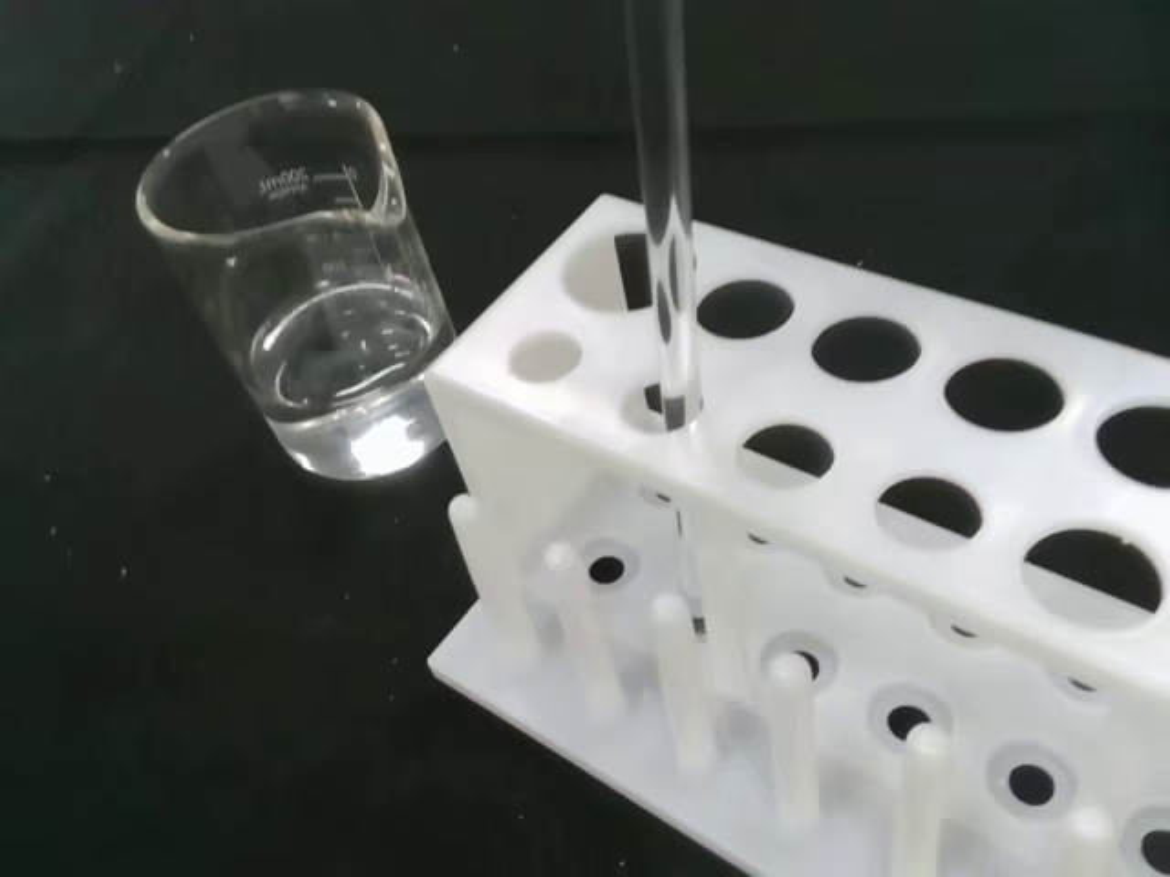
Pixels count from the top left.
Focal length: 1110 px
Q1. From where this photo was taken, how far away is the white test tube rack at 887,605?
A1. The white test tube rack at 887,605 is at a depth of 28.0 centimetres.

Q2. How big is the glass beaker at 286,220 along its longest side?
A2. Physically, the glass beaker at 286,220 is about 11.3 centimetres in length.

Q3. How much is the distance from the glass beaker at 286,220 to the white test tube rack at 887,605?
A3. The direct distance between the glass beaker at 286,220 and the white test tube rack at 887,605 works out to 20.8 centimetres.

